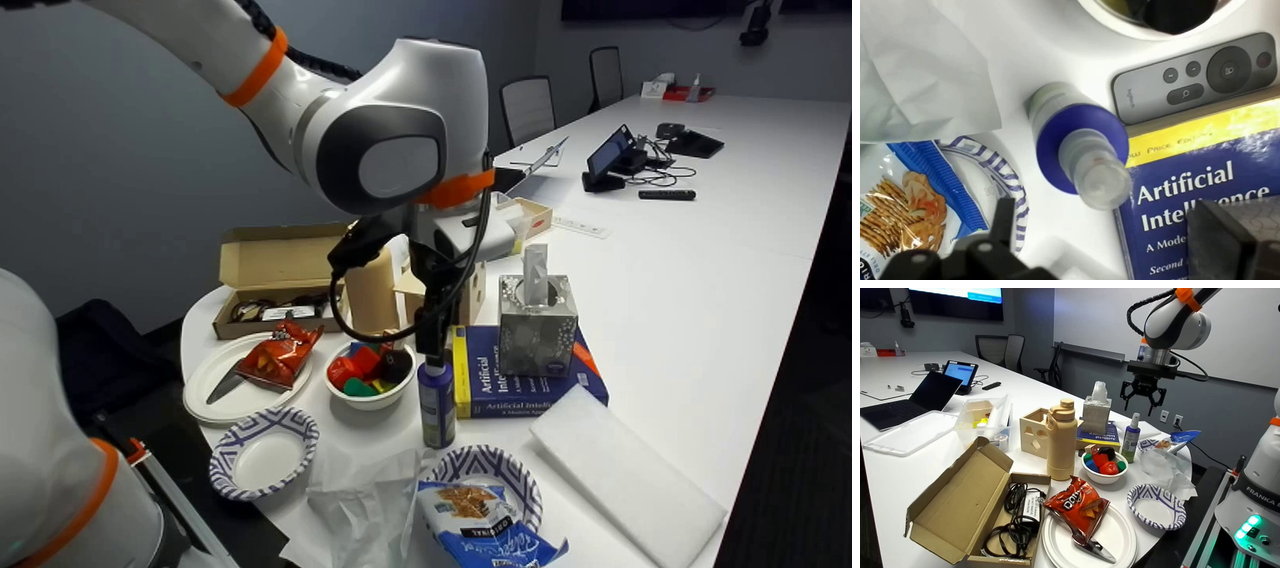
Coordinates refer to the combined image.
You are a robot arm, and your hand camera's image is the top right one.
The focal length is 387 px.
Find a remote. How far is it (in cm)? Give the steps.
Position in the image: (1194, 78)
Edge pixels: (1114, 103), (1277, 55)
Size in pixels = sqrt((1277 - 1114)^2 + (103 - 55)^2) = 170 px
Actual size ≈ 14.2 cm
Depth = focal length * actual size / size in pixels = 387 * 14.2 / 170 = 32.3 cm
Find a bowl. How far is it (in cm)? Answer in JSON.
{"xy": [1124, 26], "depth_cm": 26.4}
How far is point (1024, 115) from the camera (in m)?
0.34
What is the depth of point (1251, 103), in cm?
30.0
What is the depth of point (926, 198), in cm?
29.8
